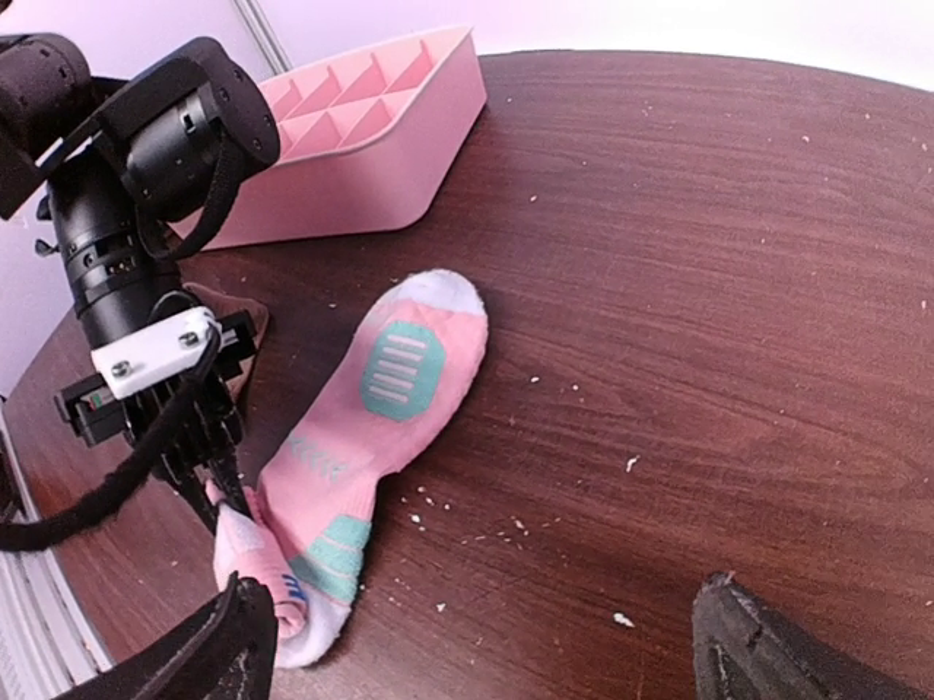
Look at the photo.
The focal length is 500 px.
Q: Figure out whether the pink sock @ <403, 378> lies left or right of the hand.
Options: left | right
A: left
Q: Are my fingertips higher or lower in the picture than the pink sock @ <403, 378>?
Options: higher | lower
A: lower
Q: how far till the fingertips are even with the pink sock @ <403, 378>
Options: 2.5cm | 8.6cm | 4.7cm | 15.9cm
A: 15.9cm
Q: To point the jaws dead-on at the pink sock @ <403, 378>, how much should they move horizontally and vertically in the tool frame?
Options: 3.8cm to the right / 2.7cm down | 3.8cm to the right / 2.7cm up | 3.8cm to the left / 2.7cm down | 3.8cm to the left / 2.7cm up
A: 3.8cm to the left / 2.7cm down
